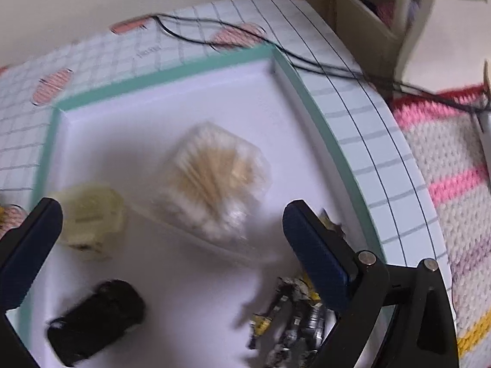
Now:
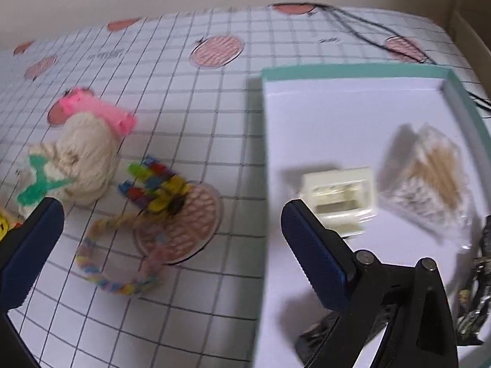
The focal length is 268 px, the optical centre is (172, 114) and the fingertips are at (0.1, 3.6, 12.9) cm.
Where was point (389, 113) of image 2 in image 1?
[183, 116]
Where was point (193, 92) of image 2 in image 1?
[26, 129]
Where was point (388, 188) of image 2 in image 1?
[142, 199]
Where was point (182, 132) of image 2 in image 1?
[11, 165]
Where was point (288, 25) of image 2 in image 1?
[116, 45]
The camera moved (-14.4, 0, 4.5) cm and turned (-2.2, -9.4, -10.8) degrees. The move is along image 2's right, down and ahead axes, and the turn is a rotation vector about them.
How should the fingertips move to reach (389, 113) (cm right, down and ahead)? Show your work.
Match in image 1: (183, 116)
Lens distortion: too large to triangulate
Estimated depth ≈ 18.1 cm
Right of the camera ≈ 19.3 cm
Down from the camera ≈ -0.1 cm
From the fingertips = (right, down, depth) - fingertips = (19.3, -0.1, 18.1) - (0.1, 3.6, 12.9) = (19.2, -3.7, 5.2) cm
Between the fingers? no
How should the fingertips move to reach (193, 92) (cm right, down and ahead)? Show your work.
Match in image 1: (26, 129)
Lens distortion: too large to triangulate
Estimated depth ≈ 25.8 cm
Right of the camera = (x - centre x) * depth / focal length = (193 - 172) * 25.8 / 268 = 2.0 cm
Down from the camera = (y - centre y) * depth / focal length = (92 - 114) * 25.8 / 268 = -2.1 cm
From the fingertips = (right, down, depth) - fingertips = (2.0, -2.1, 25.8) - (0.1, 3.6, 12.9) = (1.9, -5.7, 12.9) cm
Between the fingers? no
